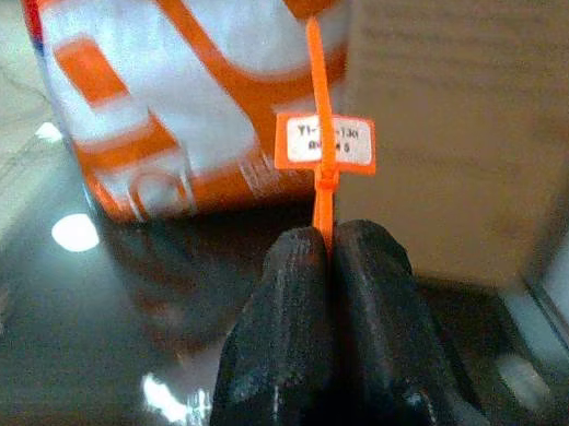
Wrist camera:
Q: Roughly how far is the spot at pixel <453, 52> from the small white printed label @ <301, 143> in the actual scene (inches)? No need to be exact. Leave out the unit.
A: 7
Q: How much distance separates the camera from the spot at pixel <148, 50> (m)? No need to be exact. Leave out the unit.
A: 0.35
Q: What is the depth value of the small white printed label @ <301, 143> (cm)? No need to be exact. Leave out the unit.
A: 13
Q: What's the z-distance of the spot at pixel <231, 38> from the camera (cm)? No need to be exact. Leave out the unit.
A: 34
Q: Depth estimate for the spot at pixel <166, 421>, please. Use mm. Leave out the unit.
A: 288
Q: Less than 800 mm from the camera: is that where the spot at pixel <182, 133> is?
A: Yes
